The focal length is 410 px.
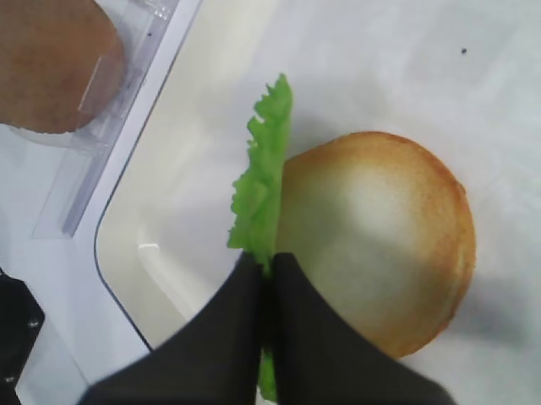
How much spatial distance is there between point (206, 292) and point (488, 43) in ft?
0.598

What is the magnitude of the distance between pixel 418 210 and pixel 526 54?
6.9 cm

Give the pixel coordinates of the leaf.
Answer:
(265, 168)

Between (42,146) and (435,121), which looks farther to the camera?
(42,146)

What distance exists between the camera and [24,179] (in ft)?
1.211

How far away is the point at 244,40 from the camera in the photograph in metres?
0.225

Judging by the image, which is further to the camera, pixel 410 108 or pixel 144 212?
pixel 144 212

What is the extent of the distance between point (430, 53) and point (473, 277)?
91mm

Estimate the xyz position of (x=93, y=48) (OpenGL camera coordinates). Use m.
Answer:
(-0.111, 0.087, -0.257)

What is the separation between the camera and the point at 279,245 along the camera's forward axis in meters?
0.187

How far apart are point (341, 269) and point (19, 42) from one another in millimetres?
215

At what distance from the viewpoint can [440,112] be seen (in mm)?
167

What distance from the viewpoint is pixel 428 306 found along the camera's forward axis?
0.494 ft

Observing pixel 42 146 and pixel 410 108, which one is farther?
pixel 42 146

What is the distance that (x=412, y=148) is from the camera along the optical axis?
159 millimetres

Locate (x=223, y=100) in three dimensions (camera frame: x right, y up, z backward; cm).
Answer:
(-2.8, 5.0, -23.3)

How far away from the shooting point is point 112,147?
0.297 meters

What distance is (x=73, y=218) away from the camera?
319mm
